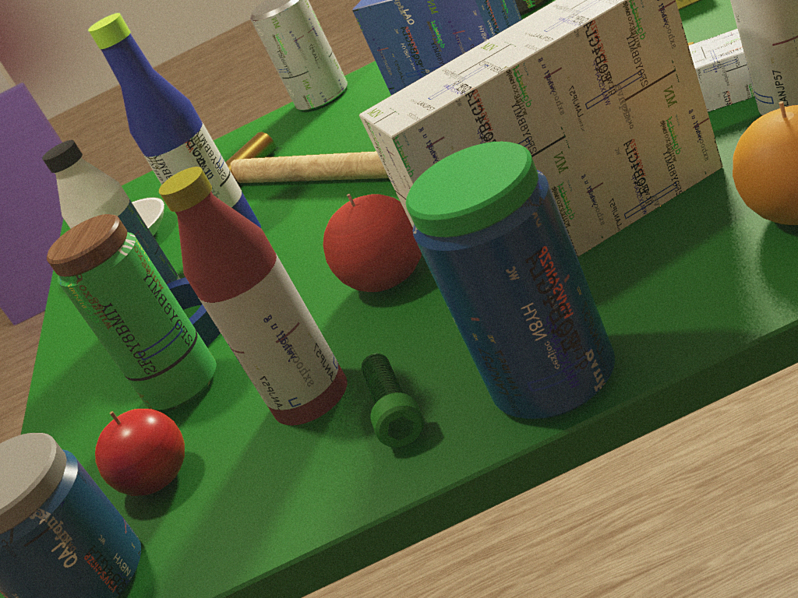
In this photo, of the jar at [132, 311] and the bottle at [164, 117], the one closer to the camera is the jar.
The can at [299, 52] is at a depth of 46 in.
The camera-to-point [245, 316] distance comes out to 27 in.
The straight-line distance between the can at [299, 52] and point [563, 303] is 26 in.
